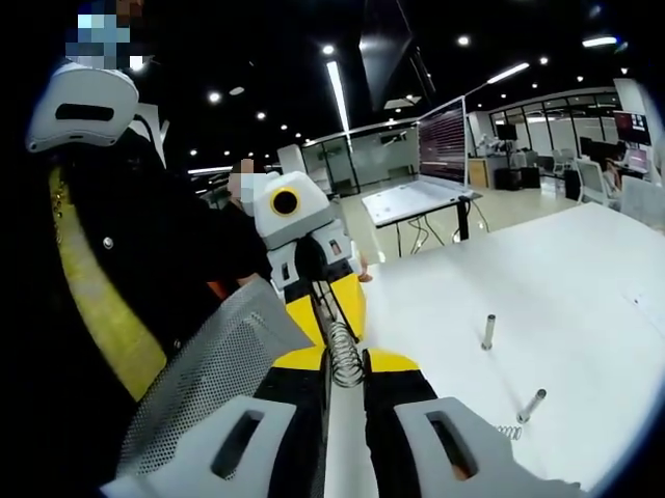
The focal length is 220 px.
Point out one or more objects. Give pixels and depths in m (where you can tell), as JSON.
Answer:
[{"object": "pin", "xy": [531, 405]}, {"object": "spring", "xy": [343, 351], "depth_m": 0.116}]

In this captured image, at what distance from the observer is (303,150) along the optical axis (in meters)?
5.474

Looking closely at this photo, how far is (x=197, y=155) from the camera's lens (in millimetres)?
3854

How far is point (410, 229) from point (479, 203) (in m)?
1.611

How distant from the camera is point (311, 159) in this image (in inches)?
219.05

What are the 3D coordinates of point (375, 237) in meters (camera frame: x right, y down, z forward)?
(0.515, -0.237, 3.267)

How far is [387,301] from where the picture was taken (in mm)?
428

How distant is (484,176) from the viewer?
12.946ft

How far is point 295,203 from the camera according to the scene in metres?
0.200

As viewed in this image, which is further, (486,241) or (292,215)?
(486,241)

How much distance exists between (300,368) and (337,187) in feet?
19.841

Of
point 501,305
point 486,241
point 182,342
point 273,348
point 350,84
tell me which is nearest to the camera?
point 182,342

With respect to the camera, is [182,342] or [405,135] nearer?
[182,342]

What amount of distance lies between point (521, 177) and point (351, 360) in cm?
541.5

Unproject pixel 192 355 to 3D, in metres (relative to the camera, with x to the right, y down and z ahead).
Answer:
(-0.154, 0.106, 0.171)

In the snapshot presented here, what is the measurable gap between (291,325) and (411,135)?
6242mm

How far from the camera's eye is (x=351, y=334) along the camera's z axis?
0.131m

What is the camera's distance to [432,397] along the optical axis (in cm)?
5.9
